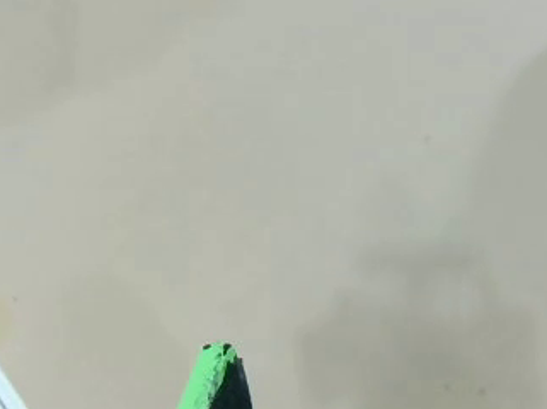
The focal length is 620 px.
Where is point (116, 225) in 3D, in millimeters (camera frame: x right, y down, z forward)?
(-125, 17, 483)

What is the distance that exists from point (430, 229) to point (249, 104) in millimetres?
174

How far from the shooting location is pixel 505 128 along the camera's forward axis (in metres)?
0.463

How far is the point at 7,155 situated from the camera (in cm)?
50.9

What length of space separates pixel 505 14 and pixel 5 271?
1.548 feet

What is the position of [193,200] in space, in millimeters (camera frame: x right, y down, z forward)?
(-63, -3, 481)

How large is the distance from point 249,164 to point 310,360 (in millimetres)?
157

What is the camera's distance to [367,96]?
484 millimetres

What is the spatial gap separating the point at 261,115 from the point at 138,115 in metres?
0.103

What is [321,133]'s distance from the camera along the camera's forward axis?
482mm

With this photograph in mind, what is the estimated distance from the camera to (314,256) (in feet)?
1.508

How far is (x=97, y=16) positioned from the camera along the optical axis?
53.7 cm

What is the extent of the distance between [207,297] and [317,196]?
0.371 ft

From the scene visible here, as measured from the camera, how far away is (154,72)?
0.515m

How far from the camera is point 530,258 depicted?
0.440 m

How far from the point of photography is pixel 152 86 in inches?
20.11

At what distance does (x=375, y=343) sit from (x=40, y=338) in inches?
10.38

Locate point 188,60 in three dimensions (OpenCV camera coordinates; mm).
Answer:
(-74, -121, 514)
